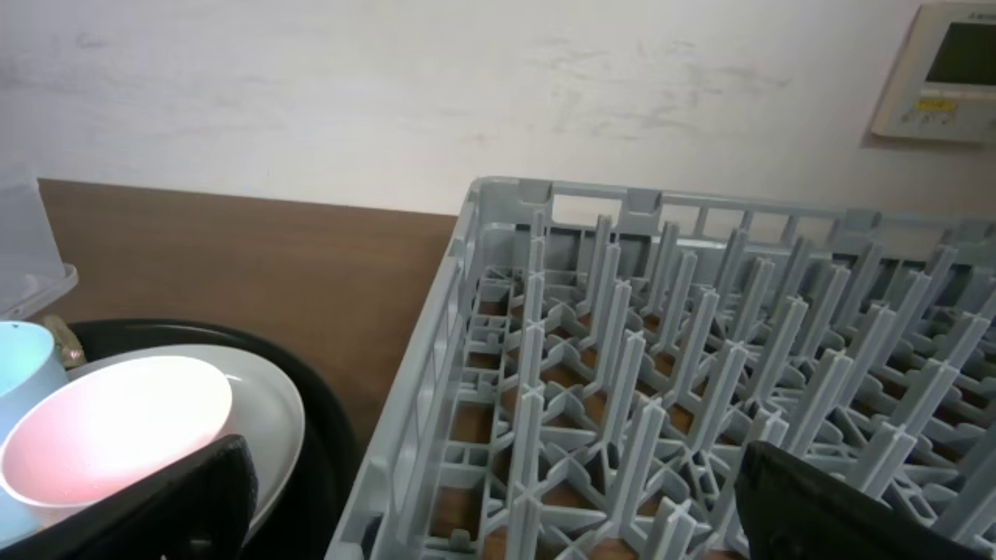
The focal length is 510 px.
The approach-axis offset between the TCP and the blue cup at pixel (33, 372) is 11.0cm.
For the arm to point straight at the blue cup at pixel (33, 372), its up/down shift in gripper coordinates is 5.8cm down.
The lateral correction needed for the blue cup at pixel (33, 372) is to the left.
